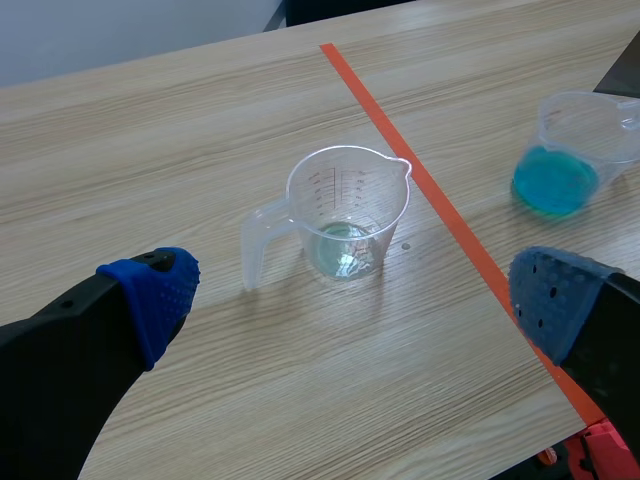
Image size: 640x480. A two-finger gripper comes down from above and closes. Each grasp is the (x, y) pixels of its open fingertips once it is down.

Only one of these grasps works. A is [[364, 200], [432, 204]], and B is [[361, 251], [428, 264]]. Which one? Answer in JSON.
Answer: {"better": "A", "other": "finger_hits_object"}

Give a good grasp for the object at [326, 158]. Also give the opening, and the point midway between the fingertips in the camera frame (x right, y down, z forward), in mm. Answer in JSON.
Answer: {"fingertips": [[346, 229], [405, 263]], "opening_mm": 55, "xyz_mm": [41, -2, 311]}

